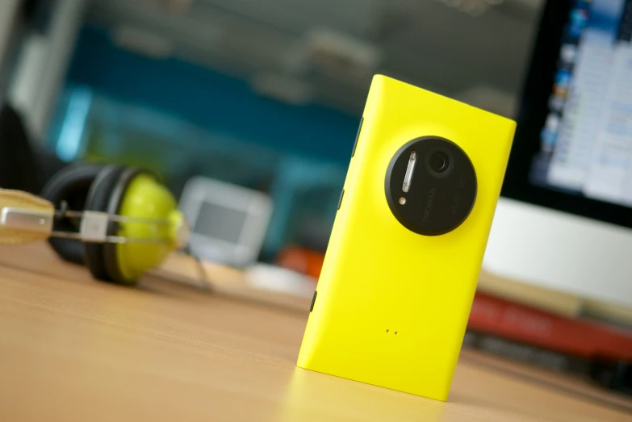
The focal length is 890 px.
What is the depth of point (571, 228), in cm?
65.2
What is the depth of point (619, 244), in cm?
65.5
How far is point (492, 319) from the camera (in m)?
0.862
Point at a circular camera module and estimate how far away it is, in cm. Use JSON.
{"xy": [431, 185], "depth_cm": 44.8}
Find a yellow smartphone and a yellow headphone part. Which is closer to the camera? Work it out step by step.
Yellow smartphone: at (407, 242), depth: about 44.2 cm
Yellow headphone part: at (148, 208), depth: about 57.5 cm
Compare the depths: 44.2 < 57.5
Answer: yellow smartphone
